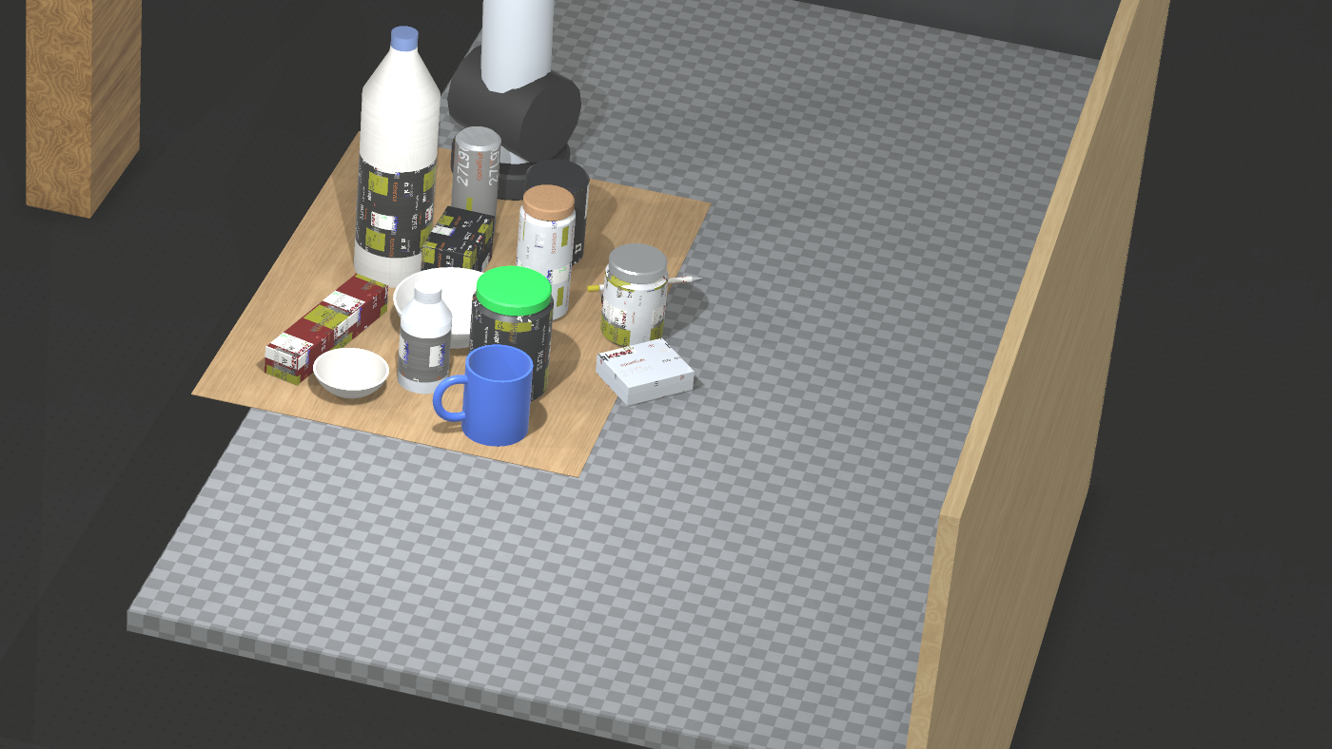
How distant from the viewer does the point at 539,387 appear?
4832mm

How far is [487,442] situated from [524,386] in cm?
7.8

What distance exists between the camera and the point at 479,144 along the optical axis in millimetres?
5029

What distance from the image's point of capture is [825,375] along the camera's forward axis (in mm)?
4934

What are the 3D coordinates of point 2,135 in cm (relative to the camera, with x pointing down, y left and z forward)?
(-35.6, 98.6, 649.2)

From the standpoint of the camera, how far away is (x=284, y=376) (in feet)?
15.854

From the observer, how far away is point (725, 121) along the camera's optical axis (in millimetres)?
5385

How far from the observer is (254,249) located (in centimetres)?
628.9

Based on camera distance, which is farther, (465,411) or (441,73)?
(441,73)

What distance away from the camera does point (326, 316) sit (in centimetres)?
488.3

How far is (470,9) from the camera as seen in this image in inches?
272.51

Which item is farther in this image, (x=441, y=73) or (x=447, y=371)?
(x=441, y=73)

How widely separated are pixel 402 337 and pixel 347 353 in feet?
0.253

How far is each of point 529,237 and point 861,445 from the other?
0.446 meters

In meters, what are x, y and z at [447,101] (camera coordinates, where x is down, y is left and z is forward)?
(-0.325, 0.259, 5.188)

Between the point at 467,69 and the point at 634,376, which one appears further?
the point at 467,69

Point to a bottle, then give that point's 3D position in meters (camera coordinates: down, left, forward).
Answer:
(424,339), at (-0.038, 0.265, 4.797)

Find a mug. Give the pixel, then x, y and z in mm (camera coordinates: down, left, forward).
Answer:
(492, 395), at (23, 188, 4727)

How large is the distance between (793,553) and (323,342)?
600 mm
